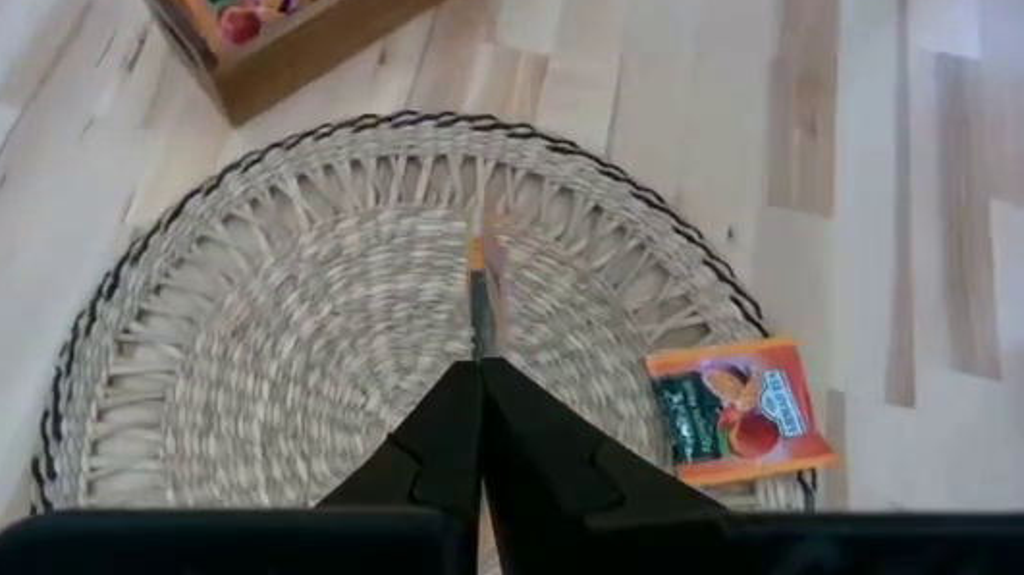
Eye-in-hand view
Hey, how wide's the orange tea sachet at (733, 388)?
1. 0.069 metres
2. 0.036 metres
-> 1
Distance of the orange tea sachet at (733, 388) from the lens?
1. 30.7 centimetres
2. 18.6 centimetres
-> 1
